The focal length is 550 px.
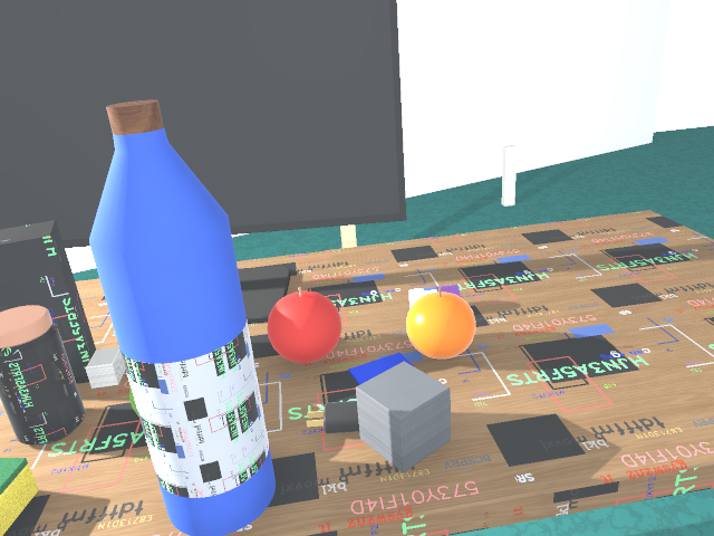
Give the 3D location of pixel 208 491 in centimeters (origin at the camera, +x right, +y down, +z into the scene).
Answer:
(-10.7, 16.1, 39.9)

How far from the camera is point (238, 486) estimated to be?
408mm

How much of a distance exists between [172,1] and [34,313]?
15.08 inches

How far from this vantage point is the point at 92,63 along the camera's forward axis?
0.67 metres

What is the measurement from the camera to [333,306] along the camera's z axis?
61.3 cm

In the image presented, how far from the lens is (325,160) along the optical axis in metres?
0.72

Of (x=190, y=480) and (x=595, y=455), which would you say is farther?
(x=595, y=455)

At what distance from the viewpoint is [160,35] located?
2.150ft

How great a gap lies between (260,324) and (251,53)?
0.34 meters

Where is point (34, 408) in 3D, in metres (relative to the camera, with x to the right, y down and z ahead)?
(-0.297, 0.129, 0.508)

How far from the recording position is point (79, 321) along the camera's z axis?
624mm

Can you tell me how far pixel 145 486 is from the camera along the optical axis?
0.47 metres

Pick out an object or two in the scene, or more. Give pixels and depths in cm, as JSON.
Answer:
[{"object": "jar", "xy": [37, 377], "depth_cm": 50.1}, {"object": "bottle", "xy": [182, 328], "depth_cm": 34.8}, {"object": "block", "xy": [404, 414], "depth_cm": 44.1}]

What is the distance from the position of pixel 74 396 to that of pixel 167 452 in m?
0.21

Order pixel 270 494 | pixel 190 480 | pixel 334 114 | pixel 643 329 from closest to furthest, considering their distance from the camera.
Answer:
pixel 190 480 → pixel 270 494 → pixel 643 329 → pixel 334 114

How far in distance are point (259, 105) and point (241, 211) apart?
14.2 centimetres

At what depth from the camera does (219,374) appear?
37.2 centimetres

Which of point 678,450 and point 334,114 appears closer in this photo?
point 678,450
